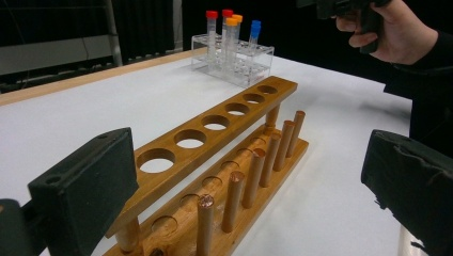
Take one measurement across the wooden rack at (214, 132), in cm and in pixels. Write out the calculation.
Physical span ≈ 9.9 cm
Edge pixels: (177, 126), (240, 239)
Apparent span = √((240 − 177)² + (239 − 126)²) = 129 px
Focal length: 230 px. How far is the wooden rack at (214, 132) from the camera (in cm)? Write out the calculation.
Distance from the camera = focal length × physical span ÷ apparent span = 230 × 9.9 ÷ 129 = 17.7 cm
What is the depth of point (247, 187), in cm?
18.6
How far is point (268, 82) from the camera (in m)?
0.264
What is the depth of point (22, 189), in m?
0.219
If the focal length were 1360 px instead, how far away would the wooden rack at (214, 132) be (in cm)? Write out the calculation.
Distance from the camera = focal length × physical span ÷ apparent span = 1360 × 9.9 ÷ 129 = 104.4 cm
